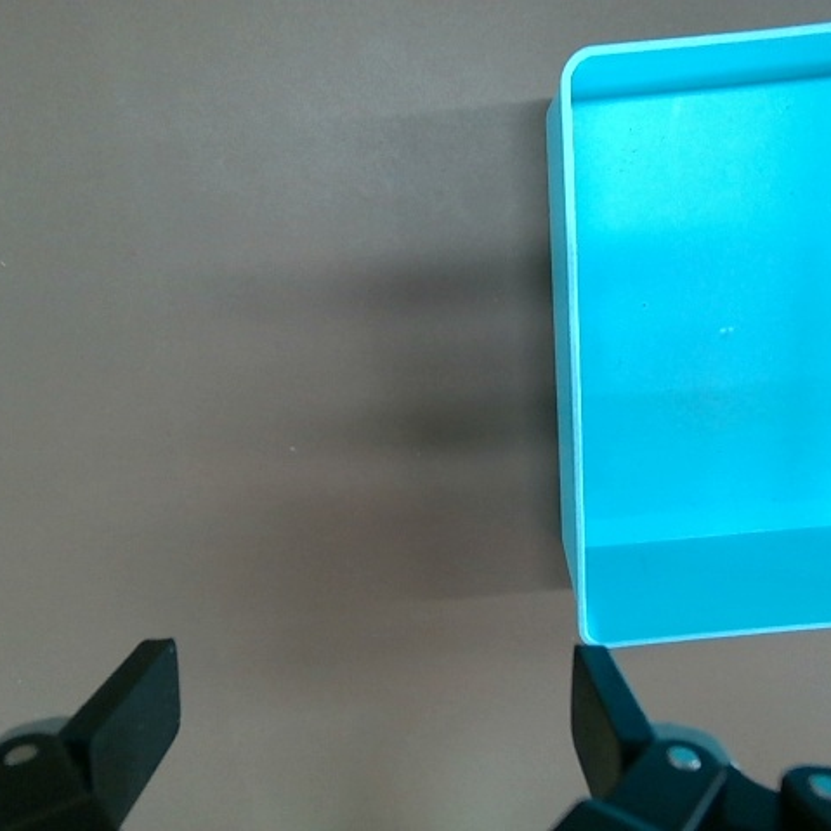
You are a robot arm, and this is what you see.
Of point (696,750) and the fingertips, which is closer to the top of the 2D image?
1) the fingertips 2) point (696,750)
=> 1
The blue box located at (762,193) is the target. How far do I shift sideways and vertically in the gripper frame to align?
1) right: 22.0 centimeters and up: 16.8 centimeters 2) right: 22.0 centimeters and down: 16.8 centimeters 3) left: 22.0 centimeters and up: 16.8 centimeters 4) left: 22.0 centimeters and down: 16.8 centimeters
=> 1
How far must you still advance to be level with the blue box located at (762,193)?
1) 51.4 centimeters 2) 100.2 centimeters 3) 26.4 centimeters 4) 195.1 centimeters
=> 3
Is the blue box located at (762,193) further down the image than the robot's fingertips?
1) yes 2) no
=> 2
